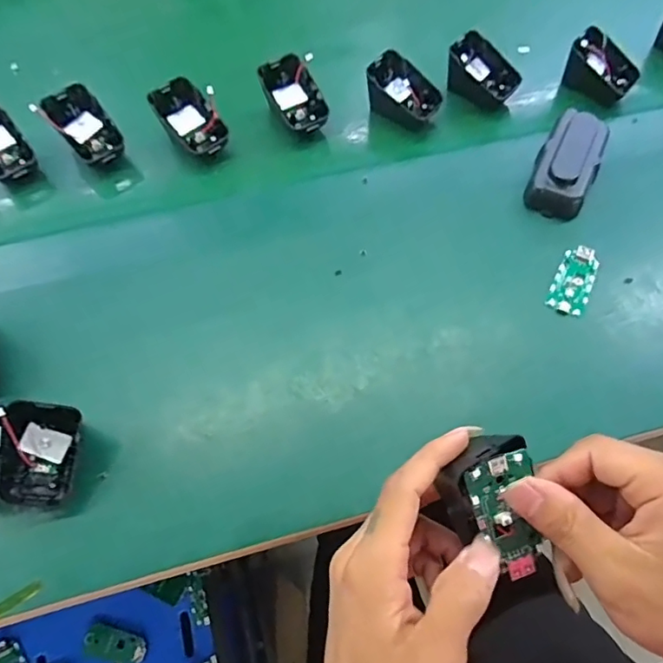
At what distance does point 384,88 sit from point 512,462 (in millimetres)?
411

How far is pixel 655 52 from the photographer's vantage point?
594 millimetres

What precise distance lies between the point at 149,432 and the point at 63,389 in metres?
0.071

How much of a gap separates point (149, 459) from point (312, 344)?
0.146 m

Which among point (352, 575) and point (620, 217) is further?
point (620, 217)

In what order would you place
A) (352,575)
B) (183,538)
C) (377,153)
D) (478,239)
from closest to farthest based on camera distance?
(352,575) → (183,538) → (478,239) → (377,153)

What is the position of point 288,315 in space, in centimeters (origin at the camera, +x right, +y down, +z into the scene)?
(-3.1, -0.9, 43.8)

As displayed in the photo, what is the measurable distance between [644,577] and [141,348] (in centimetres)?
37.3

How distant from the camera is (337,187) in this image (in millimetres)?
504

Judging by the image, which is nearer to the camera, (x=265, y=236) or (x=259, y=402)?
(x=259, y=402)

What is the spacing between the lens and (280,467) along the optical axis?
15.13 inches

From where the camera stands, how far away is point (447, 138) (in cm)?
53.7

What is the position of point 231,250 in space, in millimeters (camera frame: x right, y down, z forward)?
(-80, -63, 475)

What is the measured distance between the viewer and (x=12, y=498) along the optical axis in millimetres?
363

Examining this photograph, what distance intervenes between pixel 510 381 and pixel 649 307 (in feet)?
0.447

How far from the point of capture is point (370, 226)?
1.552 ft

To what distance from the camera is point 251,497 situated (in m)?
0.376

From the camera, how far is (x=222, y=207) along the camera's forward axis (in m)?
0.506

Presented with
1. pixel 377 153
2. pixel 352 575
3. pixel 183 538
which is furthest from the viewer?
pixel 377 153

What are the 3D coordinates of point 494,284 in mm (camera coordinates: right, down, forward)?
(135, -36, 435)

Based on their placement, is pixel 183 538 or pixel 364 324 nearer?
pixel 183 538

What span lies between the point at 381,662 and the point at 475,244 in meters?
0.344

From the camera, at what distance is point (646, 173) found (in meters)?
0.476
